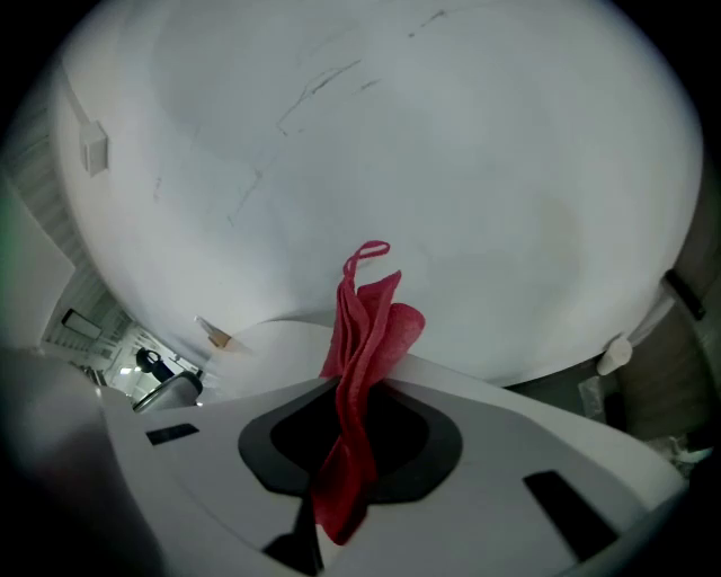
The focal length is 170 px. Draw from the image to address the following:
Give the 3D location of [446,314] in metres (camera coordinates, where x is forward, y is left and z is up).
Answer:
(0.225, -0.124, -0.034)

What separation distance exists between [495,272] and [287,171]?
0.785 ft

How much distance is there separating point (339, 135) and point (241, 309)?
1.223 feet

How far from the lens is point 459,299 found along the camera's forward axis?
0.665 ft

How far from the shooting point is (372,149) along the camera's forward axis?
109 millimetres

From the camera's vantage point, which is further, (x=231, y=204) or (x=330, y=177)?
(x=231, y=204)

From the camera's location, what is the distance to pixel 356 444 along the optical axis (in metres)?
0.084

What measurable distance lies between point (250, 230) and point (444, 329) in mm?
303

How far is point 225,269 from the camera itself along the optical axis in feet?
0.815

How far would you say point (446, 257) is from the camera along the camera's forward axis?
0.544 ft

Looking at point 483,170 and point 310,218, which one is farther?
point 310,218

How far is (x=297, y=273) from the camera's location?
22.4 centimetres

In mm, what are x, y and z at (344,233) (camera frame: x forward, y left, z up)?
(170, 15, 59)

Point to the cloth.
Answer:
(366, 338)

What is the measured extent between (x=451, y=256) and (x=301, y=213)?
16.1 cm

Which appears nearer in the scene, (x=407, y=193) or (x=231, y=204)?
(x=407, y=193)

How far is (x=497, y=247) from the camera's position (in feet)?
0.471

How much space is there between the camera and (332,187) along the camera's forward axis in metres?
0.137
